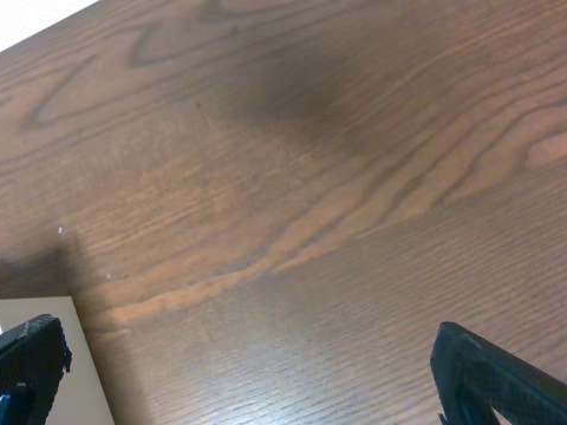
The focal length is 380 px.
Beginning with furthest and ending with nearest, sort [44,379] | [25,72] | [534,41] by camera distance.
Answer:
[25,72], [534,41], [44,379]

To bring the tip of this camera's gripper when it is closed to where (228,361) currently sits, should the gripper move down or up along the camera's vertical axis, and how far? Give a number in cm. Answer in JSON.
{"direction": "down", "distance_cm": 9.2}

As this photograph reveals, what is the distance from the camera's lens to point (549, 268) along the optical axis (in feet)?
1.027

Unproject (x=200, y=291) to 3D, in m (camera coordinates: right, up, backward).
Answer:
(-0.074, -0.070, -0.334)

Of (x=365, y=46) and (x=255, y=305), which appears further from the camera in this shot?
(x=365, y=46)

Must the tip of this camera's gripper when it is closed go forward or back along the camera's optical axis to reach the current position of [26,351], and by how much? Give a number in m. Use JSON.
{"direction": "back", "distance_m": 0.018}

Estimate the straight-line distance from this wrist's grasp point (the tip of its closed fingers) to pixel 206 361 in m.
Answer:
0.254

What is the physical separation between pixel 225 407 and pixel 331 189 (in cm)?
20.5

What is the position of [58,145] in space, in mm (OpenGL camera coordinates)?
(-234, 70, -375)

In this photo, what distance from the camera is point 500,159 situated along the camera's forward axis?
331 millimetres

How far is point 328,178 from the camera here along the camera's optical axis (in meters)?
0.342

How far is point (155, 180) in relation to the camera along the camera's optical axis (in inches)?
14.08

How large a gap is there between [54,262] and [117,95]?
7.10 inches

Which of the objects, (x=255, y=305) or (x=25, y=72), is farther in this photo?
(x=25, y=72)

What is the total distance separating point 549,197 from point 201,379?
0.318 metres

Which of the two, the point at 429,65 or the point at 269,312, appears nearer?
the point at 269,312

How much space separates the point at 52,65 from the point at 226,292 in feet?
1.028

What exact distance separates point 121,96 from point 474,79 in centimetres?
33.1

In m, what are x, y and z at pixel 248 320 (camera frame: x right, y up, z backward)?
(-0.030, -0.092, -0.326)

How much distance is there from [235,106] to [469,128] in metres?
0.205

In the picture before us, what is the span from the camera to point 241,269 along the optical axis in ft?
1.098

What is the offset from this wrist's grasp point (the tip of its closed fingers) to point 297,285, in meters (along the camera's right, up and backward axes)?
(0.021, -0.027, -0.233)

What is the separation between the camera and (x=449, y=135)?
1.111 feet

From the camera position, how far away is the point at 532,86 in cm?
34.0

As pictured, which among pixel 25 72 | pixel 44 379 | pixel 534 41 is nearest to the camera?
pixel 44 379

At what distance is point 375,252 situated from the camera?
0.327m

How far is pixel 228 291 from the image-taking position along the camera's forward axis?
33.2cm
